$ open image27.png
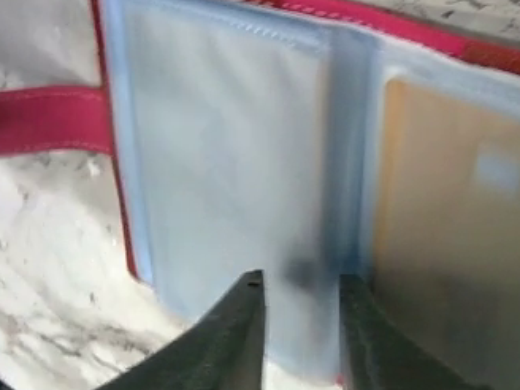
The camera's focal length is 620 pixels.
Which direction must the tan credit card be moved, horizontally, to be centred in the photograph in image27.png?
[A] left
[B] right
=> A
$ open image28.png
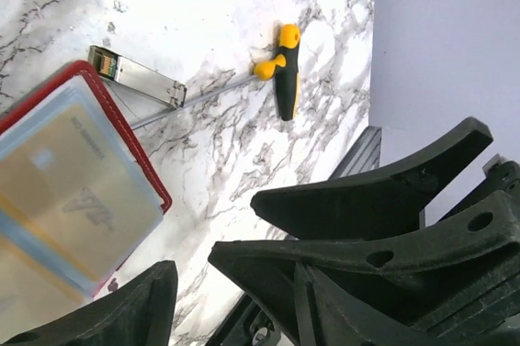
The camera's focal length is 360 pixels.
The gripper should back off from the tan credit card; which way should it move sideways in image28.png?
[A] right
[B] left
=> A
